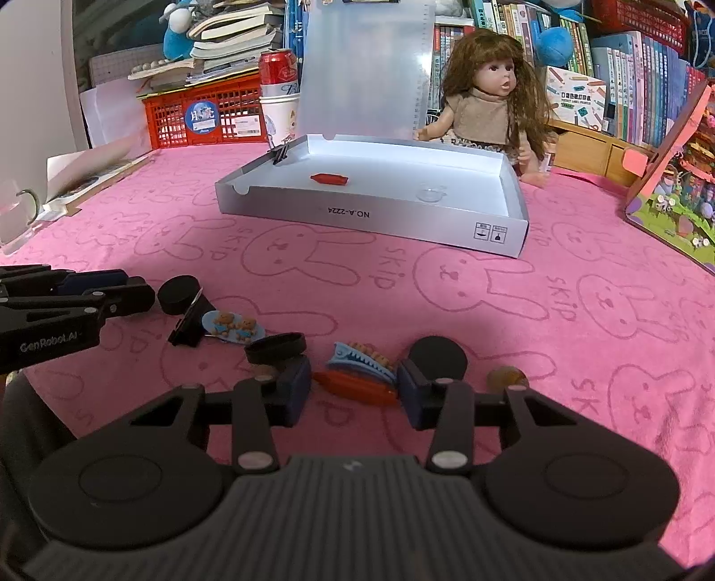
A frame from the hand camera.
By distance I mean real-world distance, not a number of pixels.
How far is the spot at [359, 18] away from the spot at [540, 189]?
I'd say 41.0 centimetres.
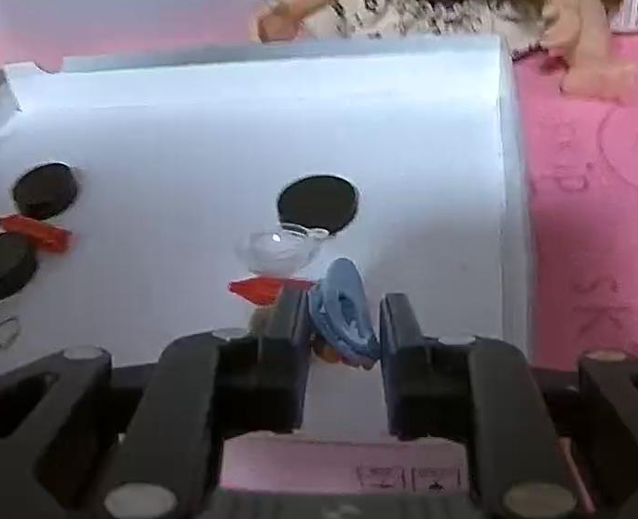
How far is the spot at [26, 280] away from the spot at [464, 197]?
I'd say 18.8 centimetres.
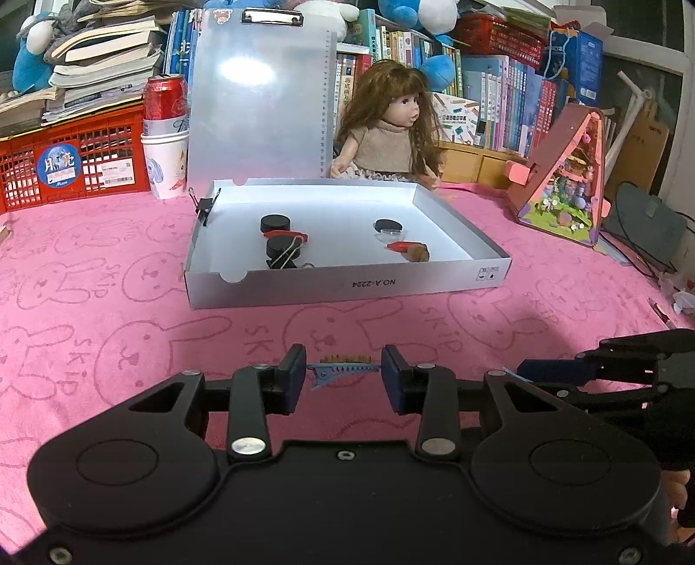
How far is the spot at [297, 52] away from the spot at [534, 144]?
I'd say 61.2 centimetres.
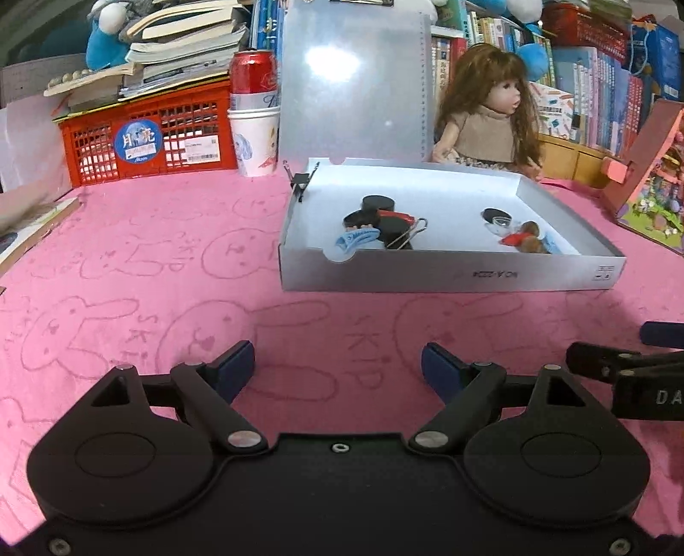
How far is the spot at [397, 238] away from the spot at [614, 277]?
I'd say 21.2 centimetres.
